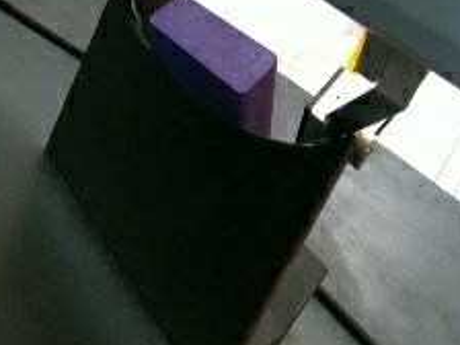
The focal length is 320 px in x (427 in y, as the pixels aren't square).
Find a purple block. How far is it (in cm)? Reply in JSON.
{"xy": [226, 68], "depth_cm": 11.3}
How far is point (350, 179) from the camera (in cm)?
37.2
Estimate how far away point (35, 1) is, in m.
0.37
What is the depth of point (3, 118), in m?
0.15
